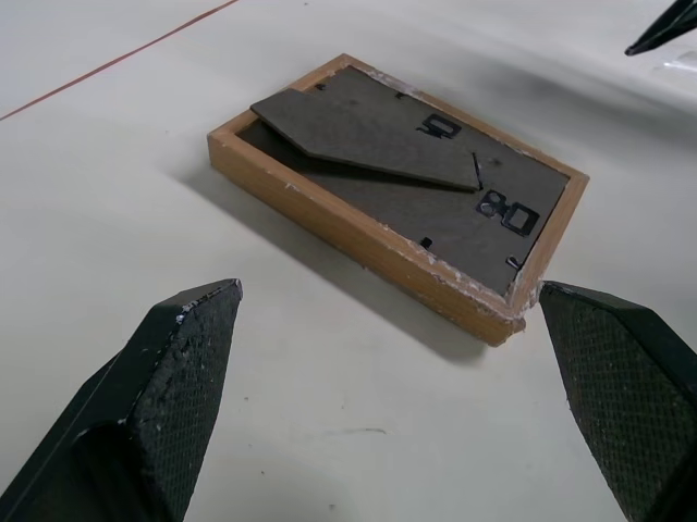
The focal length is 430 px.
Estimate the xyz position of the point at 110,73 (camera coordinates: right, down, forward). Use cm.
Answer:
(-14.5, -11.5, 25.7)

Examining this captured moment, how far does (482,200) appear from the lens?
0.206m

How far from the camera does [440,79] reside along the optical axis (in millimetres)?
305

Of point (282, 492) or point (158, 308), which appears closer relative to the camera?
point (158, 308)

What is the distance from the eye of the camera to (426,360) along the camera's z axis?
0.582 ft

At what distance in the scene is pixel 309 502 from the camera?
13.7 cm

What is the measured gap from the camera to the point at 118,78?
0.836 feet

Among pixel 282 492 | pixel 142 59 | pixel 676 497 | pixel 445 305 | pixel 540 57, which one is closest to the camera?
pixel 676 497

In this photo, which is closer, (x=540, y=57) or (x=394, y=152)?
(x=394, y=152)

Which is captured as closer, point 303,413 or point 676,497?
point 676,497

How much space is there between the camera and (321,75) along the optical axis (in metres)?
0.248

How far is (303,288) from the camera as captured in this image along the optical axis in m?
0.189

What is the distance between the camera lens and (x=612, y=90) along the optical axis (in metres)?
0.331

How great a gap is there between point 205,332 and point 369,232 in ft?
0.365

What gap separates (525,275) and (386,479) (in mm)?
98

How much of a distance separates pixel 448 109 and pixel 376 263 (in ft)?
0.377

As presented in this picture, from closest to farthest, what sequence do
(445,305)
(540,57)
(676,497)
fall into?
(676,497) < (445,305) < (540,57)

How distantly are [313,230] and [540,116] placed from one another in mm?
194

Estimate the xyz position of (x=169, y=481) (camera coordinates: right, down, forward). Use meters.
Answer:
(-0.027, 0.033, 0.064)

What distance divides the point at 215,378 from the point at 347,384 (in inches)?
3.48

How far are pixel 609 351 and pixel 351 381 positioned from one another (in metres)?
0.106

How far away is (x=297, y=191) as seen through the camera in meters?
0.190

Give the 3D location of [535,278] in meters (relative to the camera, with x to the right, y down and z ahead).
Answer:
(0.078, 0.007, 0.181)
